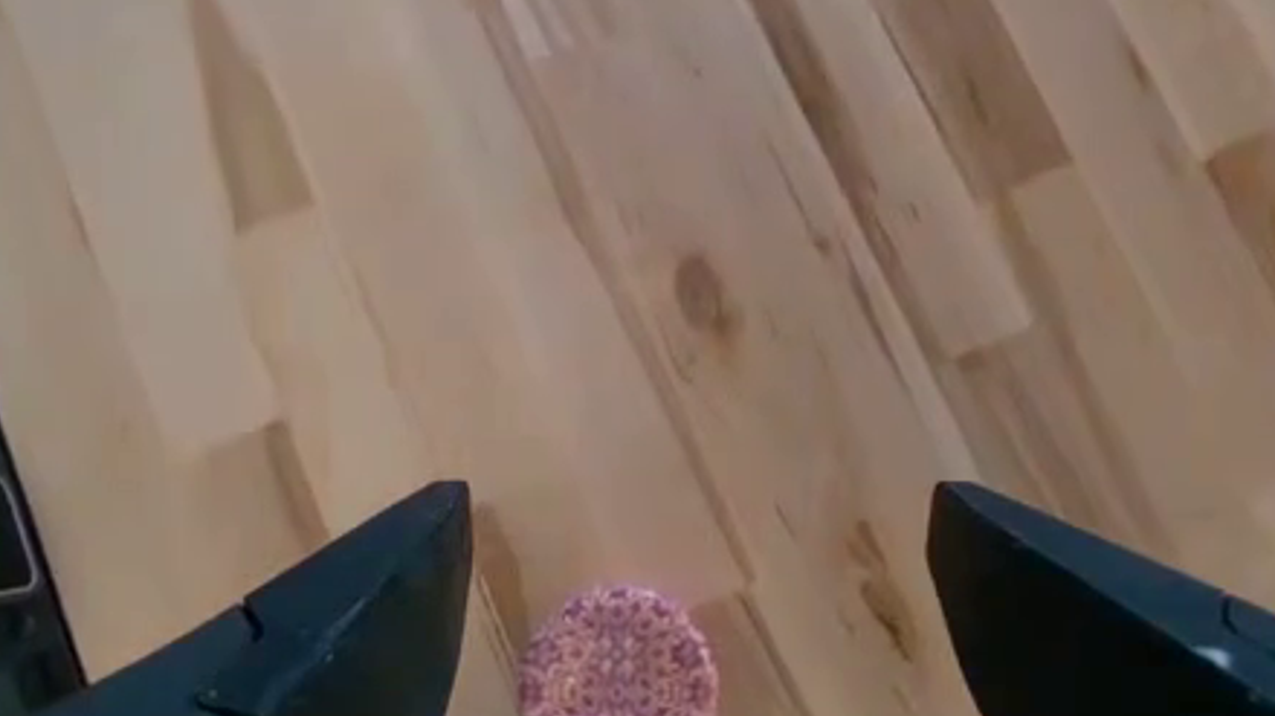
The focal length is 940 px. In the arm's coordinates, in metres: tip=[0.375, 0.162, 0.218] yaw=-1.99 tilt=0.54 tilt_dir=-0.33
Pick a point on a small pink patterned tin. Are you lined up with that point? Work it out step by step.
Small pink patterned tin: pixel (618, 691)
Where the gripper would land: (695, 520)
Gap right in the image: about -0.023 m
Gap up in the image: about -0.051 m
Image right, in the arm's axes = (cos(yaw), sin(yaw)) = (cos(-1.99), sin(-1.99)) = (-0.407, -0.913)
Image up, in the arm's axes = (-sin(yaw), cos(yaw)) = (0.913, -0.407)
Move = gap right * image right + gap up * image up = -0.023 * (-0.407, -0.913) + (-0.051) * (0.913, -0.407) = (-0.037, 0.042) m
Target = tip + move = (0.375, 0.162) + (-0.037, 0.042) = (0.338, 0.204) m
Distance to move = sqrt((-0.037)^2 + 0.042^2) = 0.056 m
Lined up (within 0.02 m)? 0.056 >= 0.02, so no
